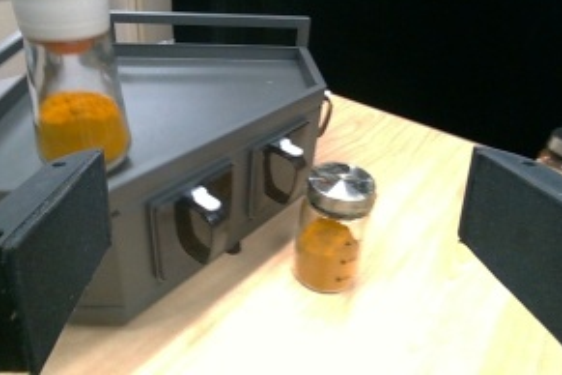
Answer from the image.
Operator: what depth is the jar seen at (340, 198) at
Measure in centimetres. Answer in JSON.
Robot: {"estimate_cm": 28}
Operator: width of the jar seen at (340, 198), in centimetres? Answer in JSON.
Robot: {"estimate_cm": 4}
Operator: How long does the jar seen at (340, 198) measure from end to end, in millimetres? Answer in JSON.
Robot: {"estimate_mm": 100}
